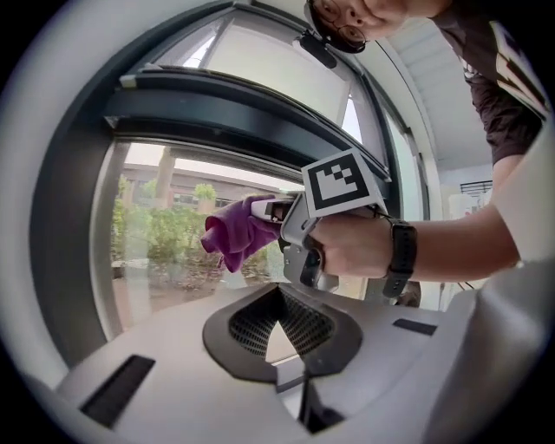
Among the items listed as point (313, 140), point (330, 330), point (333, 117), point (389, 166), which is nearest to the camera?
point (330, 330)

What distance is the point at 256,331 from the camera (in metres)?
0.07

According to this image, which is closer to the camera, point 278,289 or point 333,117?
point 278,289

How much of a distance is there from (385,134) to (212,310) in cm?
74.1

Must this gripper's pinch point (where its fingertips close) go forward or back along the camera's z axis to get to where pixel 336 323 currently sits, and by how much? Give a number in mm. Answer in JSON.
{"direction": "back", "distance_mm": 59}

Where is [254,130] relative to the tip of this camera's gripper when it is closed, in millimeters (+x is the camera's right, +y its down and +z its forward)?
(-47, -210, 90)

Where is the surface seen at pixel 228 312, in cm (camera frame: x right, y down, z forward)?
(-2.7, 5.1, 6.2)

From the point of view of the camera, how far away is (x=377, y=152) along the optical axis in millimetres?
419

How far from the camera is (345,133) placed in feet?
0.90

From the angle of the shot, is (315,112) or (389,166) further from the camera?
(389,166)

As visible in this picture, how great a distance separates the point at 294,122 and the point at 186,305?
0.31 m

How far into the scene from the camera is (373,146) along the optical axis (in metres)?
0.44

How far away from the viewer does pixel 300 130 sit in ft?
0.76

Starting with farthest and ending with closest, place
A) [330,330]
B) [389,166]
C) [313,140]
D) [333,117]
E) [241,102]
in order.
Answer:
[333,117]
[389,166]
[313,140]
[241,102]
[330,330]

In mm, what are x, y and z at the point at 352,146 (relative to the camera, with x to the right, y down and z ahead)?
(193, -191, 283)

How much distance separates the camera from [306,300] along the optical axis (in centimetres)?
7.5

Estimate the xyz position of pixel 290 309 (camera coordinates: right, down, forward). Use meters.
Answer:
(0.009, 0.064, 0.084)

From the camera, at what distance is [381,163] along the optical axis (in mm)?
391

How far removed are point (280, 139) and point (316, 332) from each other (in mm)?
271

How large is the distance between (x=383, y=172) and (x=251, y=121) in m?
0.47

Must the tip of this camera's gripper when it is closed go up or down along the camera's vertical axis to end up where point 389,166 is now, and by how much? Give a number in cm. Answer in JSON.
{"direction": "up", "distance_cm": 26.6}

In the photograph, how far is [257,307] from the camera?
0.256 feet

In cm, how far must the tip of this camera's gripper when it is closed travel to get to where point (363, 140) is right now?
68.1

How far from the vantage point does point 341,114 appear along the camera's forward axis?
0.58m

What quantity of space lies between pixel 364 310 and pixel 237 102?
305 millimetres
